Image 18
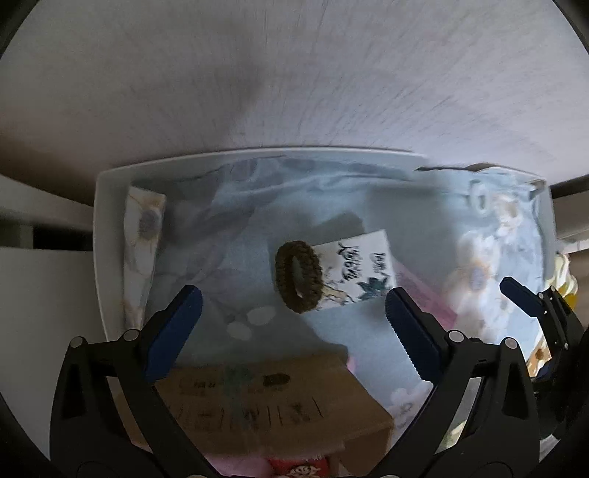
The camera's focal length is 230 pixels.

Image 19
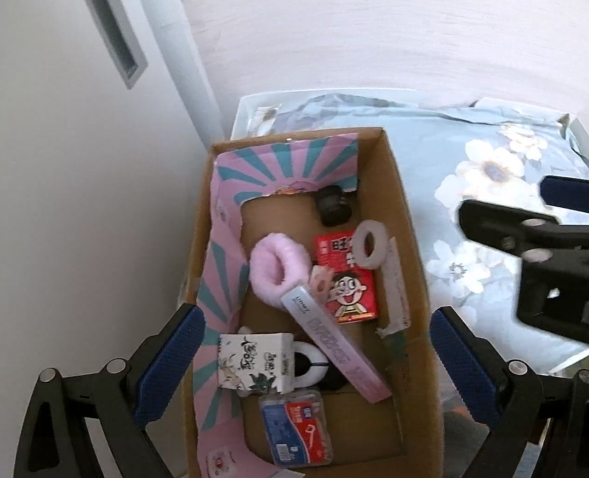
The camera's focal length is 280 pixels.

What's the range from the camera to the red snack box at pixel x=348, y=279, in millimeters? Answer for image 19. 258 mm
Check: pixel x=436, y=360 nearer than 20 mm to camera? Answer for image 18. No
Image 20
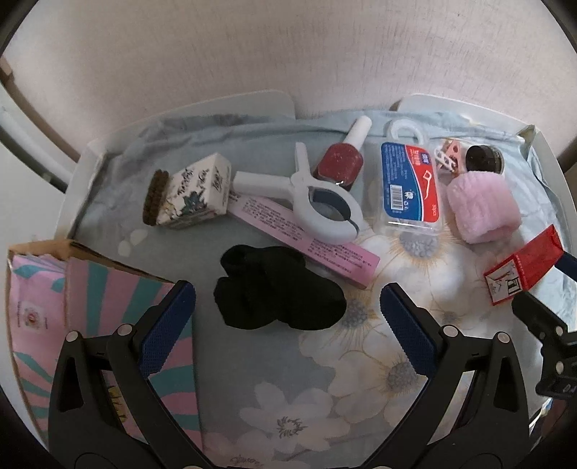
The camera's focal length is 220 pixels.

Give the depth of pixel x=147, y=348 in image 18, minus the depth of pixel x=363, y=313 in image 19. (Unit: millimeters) -182 mm
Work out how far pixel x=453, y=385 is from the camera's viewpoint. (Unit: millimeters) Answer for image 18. 43 mm
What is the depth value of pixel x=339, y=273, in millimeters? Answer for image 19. 262 mm
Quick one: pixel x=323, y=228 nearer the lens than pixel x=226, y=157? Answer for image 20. Yes
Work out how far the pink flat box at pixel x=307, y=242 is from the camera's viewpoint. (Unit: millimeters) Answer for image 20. 151 mm
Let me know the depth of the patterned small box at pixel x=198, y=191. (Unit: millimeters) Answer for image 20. 145 mm
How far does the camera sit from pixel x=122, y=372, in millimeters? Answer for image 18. 48 mm
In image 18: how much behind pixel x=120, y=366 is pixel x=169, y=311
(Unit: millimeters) 34 mm
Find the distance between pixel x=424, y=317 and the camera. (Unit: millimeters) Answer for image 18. 76 mm
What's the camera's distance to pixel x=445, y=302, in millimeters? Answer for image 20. 130 mm
